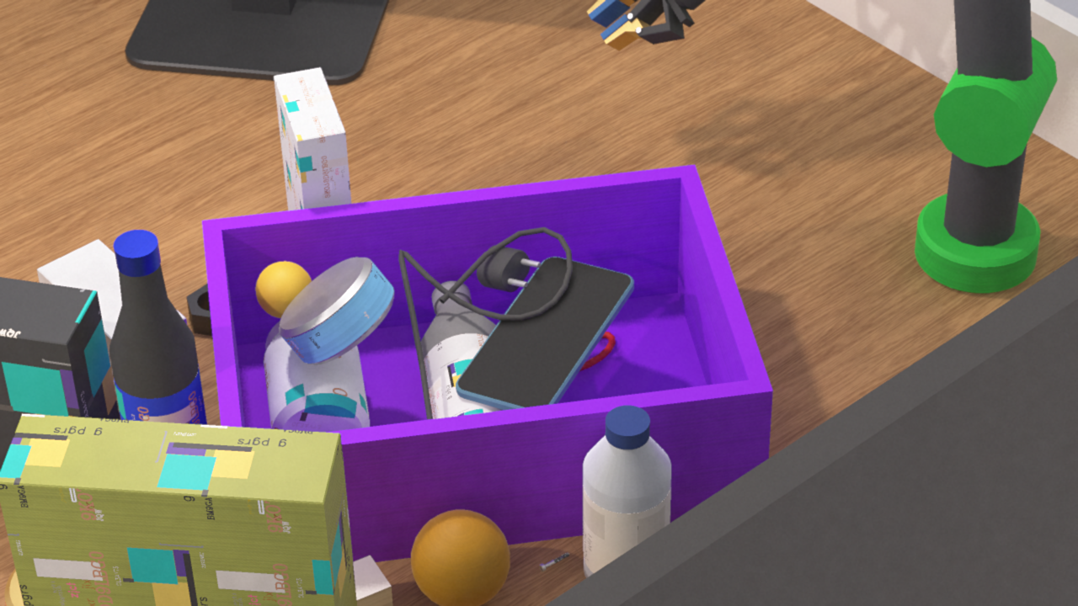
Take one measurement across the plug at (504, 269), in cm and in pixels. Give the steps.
True size ~ 3.6 cm
Edge pixels: (487, 257), (526, 284)
Apparent size = sqrt((526 - 487)**2 + (284 - 257)**2) = 47 px
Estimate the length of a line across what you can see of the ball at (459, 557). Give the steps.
True size ~ 6.7 cm
Edge pixels: (411, 557), (509, 557)
Apparent size = 509 - 411 = 98 px
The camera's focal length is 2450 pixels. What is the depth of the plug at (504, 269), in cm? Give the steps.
Depth = focal length * true size / apparent size = 2450 * 3.6 / 47 = 187.7 cm
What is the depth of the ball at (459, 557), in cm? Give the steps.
Depth = focal length * true size / apparent size = 2450 * 6.7 / 98 = 167.5 cm
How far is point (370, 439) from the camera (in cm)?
166.7
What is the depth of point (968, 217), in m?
1.929
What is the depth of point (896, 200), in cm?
204.5
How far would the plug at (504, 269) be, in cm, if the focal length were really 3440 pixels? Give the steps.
Depth = focal length * true size / apparent size = 3440 * 3.6 / 47 = 263.5 cm
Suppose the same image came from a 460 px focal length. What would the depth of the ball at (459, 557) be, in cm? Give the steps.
Depth = focal length * true size / apparent size = 460 * 6.7 / 98 = 31.4 cm
